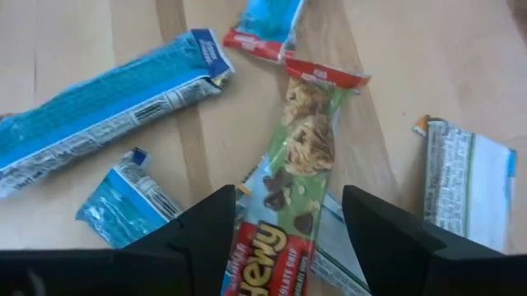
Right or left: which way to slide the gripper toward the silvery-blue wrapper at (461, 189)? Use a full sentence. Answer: Compared with the jaws, the silvery-blue wrapper at (461, 189) is off to the right.
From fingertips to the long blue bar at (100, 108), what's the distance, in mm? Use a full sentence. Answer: Distance from the claw tips to the long blue bar at (100, 108) is estimated at 96mm.
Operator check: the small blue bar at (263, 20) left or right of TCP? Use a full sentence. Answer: With respect to the fingers, the small blue bar at (263, 20) is located on the left.
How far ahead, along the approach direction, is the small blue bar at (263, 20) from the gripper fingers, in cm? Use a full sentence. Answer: Looking down the gripper's axis, the fingertips are behind the small blue bar at (263, 20) by 5cm.
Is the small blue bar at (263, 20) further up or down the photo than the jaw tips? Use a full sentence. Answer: In the photo, the small blue bar at (263, 20) appears further up.
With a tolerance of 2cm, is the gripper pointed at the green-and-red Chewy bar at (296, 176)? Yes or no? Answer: yes
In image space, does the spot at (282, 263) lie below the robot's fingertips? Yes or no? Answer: Yes.
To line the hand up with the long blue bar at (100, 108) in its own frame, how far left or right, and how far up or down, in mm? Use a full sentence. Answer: The in-plane displacement from the gripper axis to the long blue bar at (100, 108) amounts to 87mm to the left and 31mm up.
